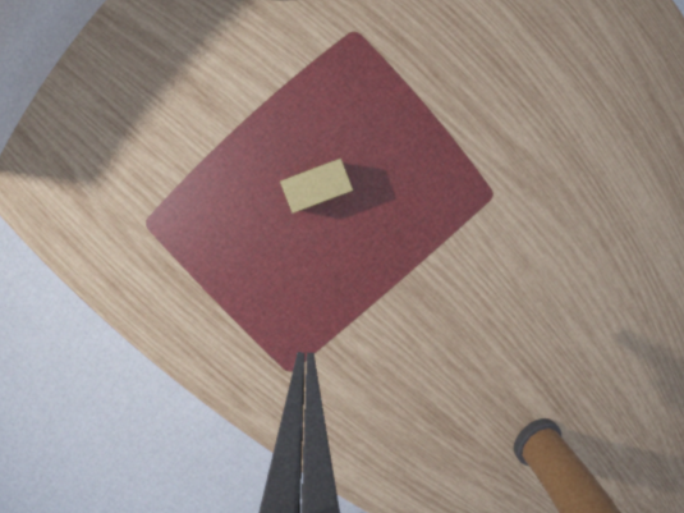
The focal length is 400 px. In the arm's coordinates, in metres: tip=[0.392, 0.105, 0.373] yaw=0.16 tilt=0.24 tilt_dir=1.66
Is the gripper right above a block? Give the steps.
Block: at (316, 186)
Going straight down, the gripper lands at: (307, 247)
Gap right in the image: about 0.008 m
Gap up in the image: about 0.078 m
Image right, in the arm's axes = (cos(yaw), sin(yaw)) = (cos(0.16), sin(0.16)) = (0.987, 0.159)
Image up, in the arm's axes = (-sin(yaw), cos(yaw)) = (-0.159, 0.987)
Move = gap right * image right + gap up * image up = 0.008 * (0.987, 0.159) + 0.078 * (-0.159, 0.987) = (-0.005, 0.078) m
New position = tip + move = (0.392, 0.105) + (-0.005, 0.078) = (0.387, 0.183) m
Length of the move = sqrt((-0.005)^2 + 0.078^2) = 0.078 m
Lined up (within 0.02 m)? 0.078 >= 0.02, so no
